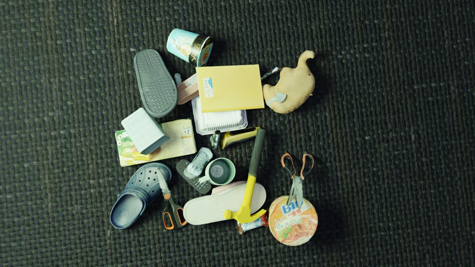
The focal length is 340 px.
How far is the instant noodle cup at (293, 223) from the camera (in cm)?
107.4
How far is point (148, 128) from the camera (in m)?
0.968
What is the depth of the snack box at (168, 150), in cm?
108.7
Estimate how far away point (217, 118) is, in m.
1.071
